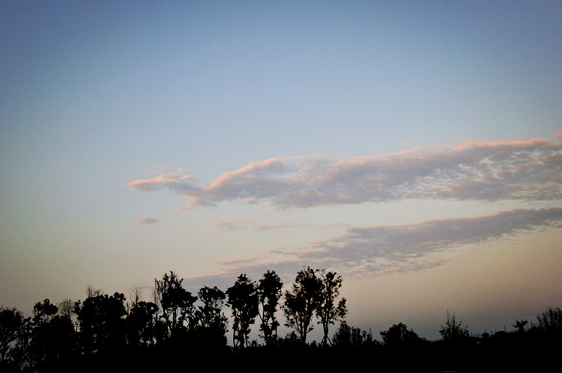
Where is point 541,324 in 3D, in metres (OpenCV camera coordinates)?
(55.46, 29.26, 77.75)

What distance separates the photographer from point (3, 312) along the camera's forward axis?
63.7 m

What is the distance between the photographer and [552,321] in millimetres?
75312

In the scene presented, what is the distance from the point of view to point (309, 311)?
66625 mm

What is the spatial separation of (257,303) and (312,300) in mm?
10386

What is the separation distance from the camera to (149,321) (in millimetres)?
65750

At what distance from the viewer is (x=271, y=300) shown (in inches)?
2522

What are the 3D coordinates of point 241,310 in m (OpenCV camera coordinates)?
(-6.85, 21.34, 63.16)

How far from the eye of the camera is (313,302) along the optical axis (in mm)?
66812

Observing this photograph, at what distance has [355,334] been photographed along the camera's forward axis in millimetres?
79562

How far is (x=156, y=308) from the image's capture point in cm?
6650

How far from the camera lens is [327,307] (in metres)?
66.7

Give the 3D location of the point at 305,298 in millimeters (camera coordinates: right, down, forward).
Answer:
(4422, 20508, 66750)

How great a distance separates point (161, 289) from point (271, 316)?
757 inches
